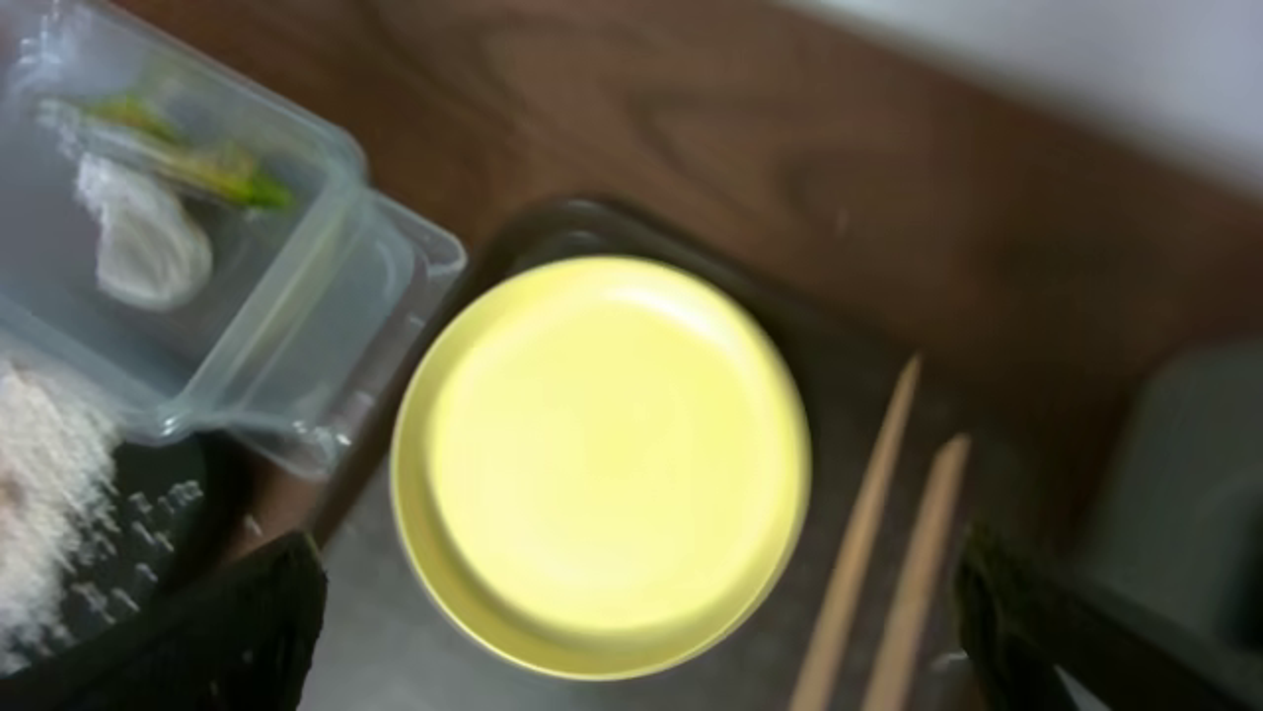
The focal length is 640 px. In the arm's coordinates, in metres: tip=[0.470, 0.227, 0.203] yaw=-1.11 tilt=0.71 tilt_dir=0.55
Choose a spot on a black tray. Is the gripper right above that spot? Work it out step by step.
Black tray: at (843, 364)
Going straight down, the gripper lands at: (663, 552)
Offset right in the picture ≈ 0.088 m
Offset up in the picture ≈ 0.087 m
Picture right, in the arm's axes = (cos(yaw), sin(yaw)) = (cos(-1.11), sin(-1.11)) = (0.445, -0.896)
Picture up, in the arm's axes = (-sin(yaw), cos(yaw)) = (0.896, 0.445)
Move = offset right × picture right + offset up × picture up = 0.088 × (0.445, -0.896) + 0.087 × (0.896, 0.445) = (0.117, -0.040) m
New position = tip + move = (0.470, 0.227) + (0.117, -0.040) = (0.587, 0.187) m
Distance to move = √(0.117² + (-0.040)²) = 0.124 m
Lined up (within 0.02 m)? 0.124 ≥ 0.02, so no
